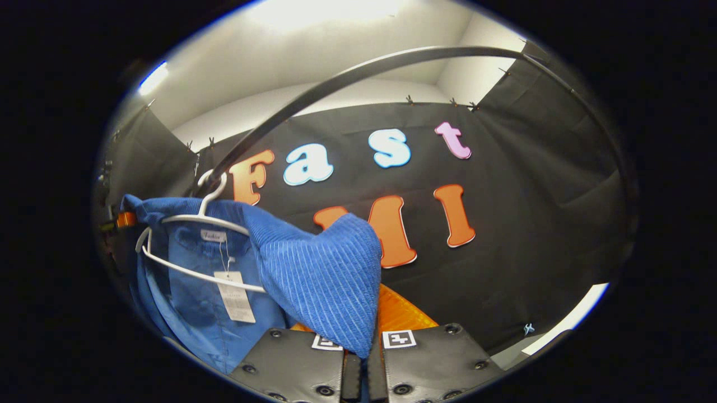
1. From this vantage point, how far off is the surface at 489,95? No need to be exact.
around 80 cm
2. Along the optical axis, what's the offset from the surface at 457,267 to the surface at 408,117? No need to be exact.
around 25 cm
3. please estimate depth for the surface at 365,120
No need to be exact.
around 83 cm
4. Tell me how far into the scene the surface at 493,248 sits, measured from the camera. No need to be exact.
around 61 cm
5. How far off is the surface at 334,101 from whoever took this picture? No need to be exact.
around 143 cm
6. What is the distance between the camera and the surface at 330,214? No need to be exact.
around 66 cm
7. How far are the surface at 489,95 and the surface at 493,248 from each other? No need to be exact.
around 117 cm
